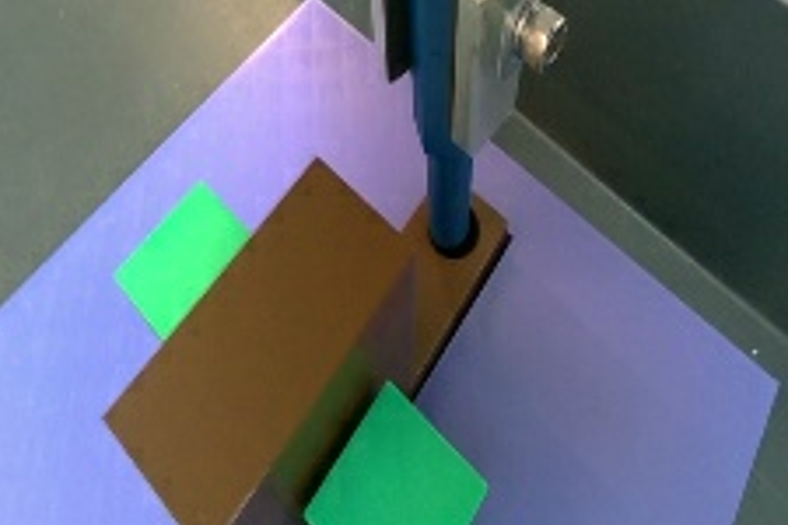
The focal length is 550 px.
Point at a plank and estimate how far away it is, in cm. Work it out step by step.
Pixel: (274, 397)
Edges: (166, 340), (339, 446)
Size in pixels = sqrt((339 - 166)^2 + (446 - 340)^2) = 203 px
Real size ≈ 4.2 cm
Depth = focal length * real size / size in pixels = 550 * 4.2 / 203 = 11.4 cm
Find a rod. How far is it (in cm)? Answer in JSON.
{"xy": [443, 117], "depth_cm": 14.8}
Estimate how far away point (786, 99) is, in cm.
22.2
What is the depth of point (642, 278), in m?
0.21
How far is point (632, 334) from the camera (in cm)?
19.8
